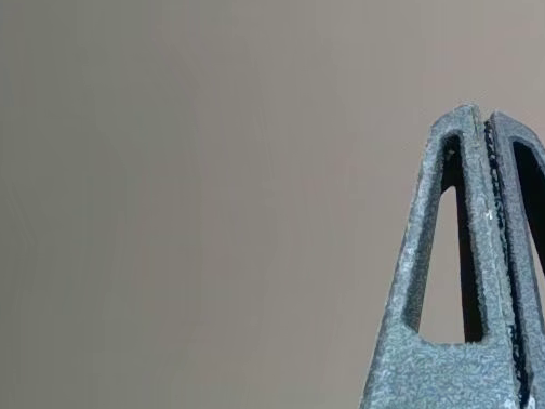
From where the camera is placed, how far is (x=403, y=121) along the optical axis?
0.339 m

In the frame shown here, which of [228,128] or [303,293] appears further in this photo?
[303,293]

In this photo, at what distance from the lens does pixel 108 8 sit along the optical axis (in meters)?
0.311

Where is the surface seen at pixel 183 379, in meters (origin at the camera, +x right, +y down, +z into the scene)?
(-0.048, 0.100, 0.431)

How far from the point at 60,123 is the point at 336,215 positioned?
0.451ft

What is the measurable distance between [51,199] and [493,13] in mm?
227

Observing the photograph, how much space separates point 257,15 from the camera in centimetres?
31.2

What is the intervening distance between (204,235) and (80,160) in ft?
0.228

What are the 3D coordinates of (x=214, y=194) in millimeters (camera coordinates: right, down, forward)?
(-27, -5, 362)

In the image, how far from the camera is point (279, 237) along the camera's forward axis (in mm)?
378

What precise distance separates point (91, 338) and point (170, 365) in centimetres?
4.6

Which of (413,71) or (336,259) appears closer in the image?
(413,71)

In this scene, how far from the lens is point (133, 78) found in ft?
1.080

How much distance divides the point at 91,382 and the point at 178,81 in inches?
7.61

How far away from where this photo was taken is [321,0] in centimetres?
30.7

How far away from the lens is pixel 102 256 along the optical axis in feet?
1.254

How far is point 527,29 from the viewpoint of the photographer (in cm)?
31.2

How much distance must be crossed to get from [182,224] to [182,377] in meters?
0.107

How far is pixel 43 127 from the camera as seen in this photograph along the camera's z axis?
342 mm

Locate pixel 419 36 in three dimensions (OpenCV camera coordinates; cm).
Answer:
(6.7, -7.7, 31.5)
